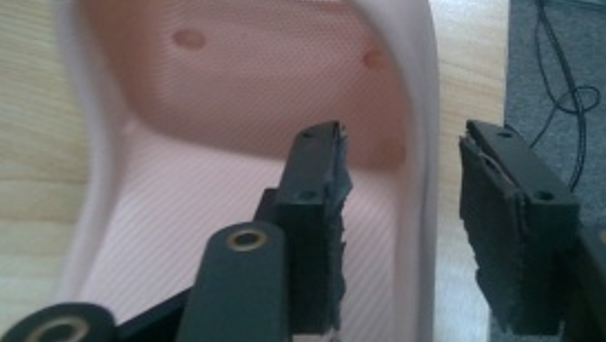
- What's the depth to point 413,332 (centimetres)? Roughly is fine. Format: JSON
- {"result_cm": 13}
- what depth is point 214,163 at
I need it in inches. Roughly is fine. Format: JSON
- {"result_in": 7}
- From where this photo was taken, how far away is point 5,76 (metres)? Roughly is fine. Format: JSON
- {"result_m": 0.19}
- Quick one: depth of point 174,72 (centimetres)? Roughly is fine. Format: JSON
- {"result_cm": 17}
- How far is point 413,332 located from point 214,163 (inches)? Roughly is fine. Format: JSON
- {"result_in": 3}
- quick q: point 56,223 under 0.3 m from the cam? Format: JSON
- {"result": true}
